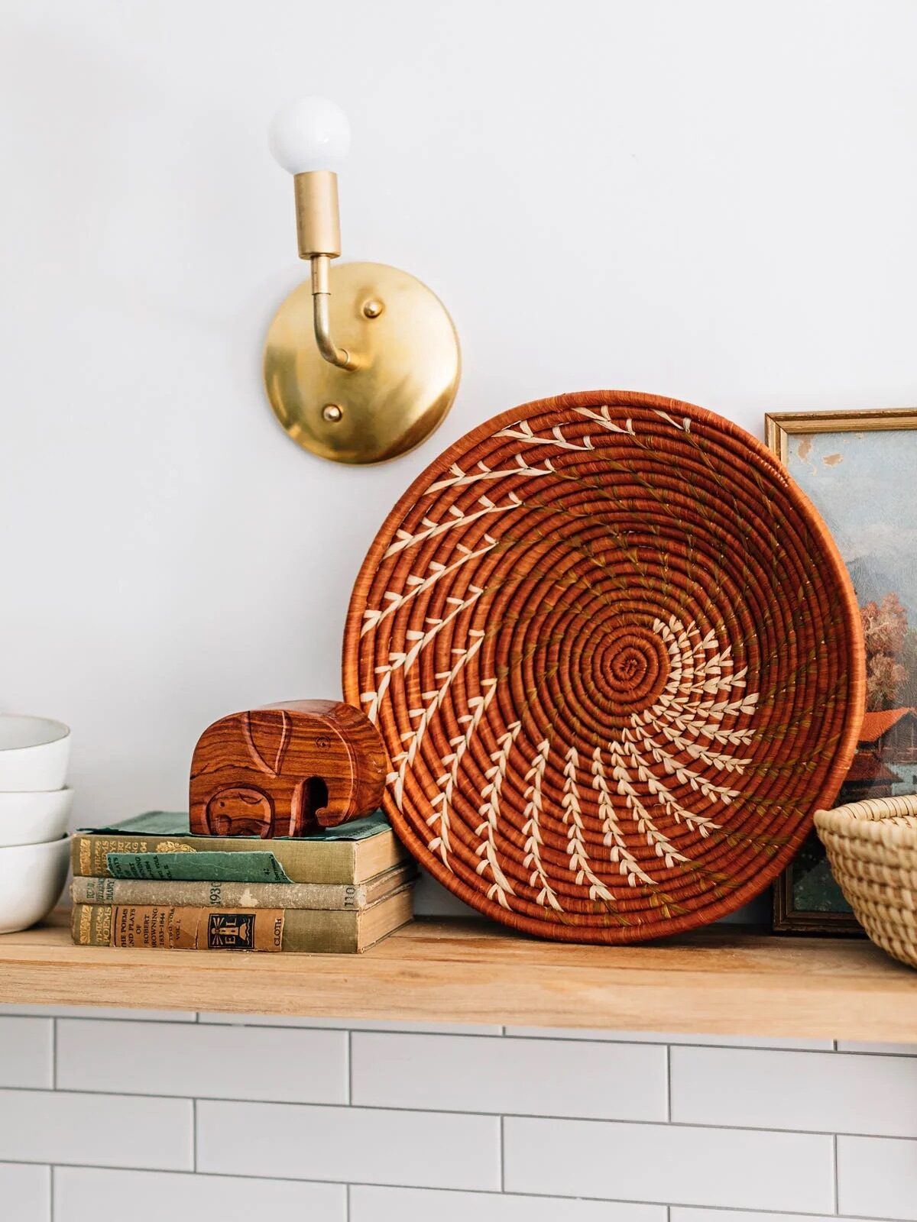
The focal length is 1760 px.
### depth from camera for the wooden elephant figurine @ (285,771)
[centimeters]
107.0 centimeters

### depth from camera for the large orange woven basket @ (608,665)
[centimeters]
112.1 centimeters

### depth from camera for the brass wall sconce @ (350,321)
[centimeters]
120.1 centimeters

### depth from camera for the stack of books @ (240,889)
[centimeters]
106.2 centimeters

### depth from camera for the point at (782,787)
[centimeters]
108.3 centimeters

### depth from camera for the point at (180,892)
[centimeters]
106.8 centimeters

